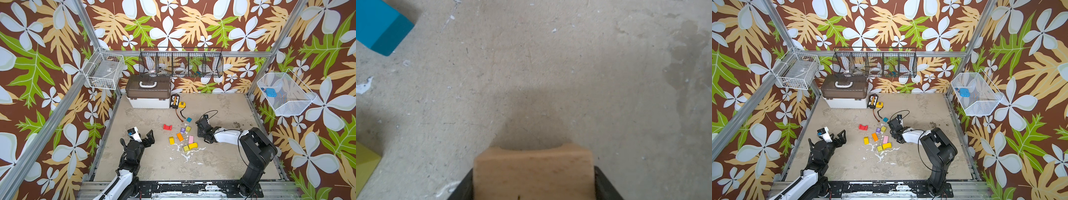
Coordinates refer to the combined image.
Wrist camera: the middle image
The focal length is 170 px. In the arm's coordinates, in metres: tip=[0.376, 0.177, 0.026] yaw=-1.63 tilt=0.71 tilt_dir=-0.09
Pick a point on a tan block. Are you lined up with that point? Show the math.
Tan block: pixel (534, 189)
Where the gripper would land, going straight down: (530, 178)
Gap right in the picture ≈ 0.001 m
Gap up in the picture ≈ -0.001 m
Picture right, in the arm's axes = (cos(yaw), sin(yaw)) = (cos(-1.63), sin(-1.63)) = (-0.059, -0.998)
Picture up, in the arm's axes = (-sin(yaw), cos(yaw)) = (0.998, -0.059)
Move = gap right × picture right + gap up × picture up = 0.001 × (-0.059, -0.998) + (-0.001) × (0.998, -0.059) = (-0.001, -0.001) m
Target = tip + move = (0.376, 0.177) + (-0.001, -0.001) = (0.375, 0.176) m
Length of the move = √((-0.001)² + (-0.001)²) = 0.001 m
Lined up (within 0.02 m)? 0.001 < 0.02, so yes
